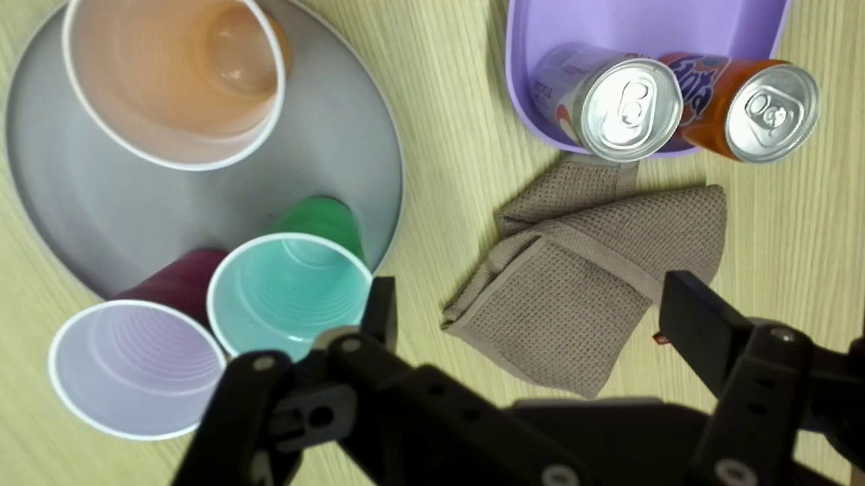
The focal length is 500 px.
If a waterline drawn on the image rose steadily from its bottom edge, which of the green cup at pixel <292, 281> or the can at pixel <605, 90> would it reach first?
The green cup.

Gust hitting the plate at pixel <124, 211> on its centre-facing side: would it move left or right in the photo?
Left.

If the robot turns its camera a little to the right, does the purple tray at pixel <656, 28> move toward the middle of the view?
Yes.

